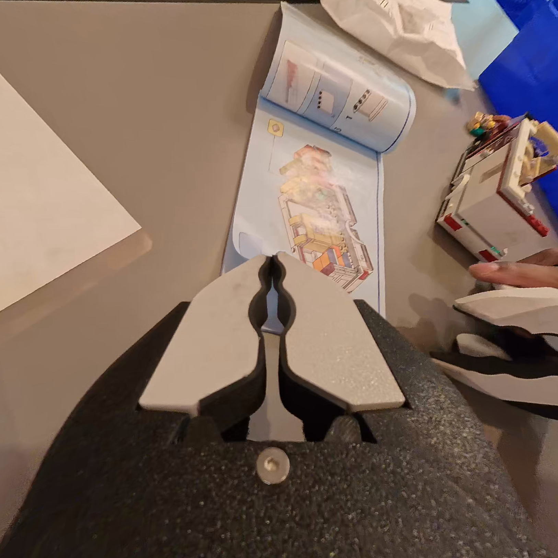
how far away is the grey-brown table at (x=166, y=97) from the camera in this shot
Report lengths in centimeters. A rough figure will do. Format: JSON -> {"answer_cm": 20}
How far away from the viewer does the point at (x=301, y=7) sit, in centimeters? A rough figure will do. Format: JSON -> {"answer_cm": 30}
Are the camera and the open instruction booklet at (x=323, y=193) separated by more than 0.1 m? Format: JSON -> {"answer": true}
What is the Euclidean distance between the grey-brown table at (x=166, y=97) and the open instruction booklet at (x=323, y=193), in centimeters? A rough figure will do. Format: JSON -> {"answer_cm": 14}
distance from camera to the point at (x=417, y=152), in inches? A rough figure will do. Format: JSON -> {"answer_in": 12}
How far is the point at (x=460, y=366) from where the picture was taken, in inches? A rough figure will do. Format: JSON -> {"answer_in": 8}
